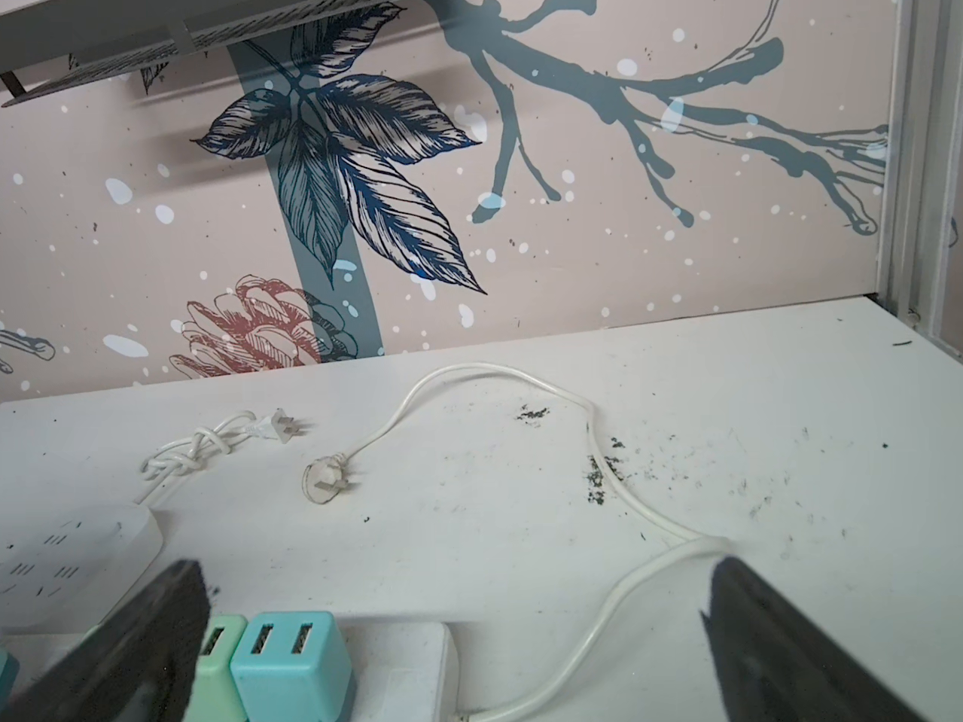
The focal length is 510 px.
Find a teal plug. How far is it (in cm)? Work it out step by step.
Pixel: (291, 665)
Edges: (234, 679), (353, 676)
Size in the image = sqrt((353 - 234)^2 + (679 - 676)^2) = 119 px
Physical size: about 5.0 cm
Depth = focal length * physical size / size in the image = 510 * 5.0 / 119 = 21.4 cm
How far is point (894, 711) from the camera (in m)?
0.06
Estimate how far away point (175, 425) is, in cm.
56.7
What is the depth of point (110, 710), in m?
0.07
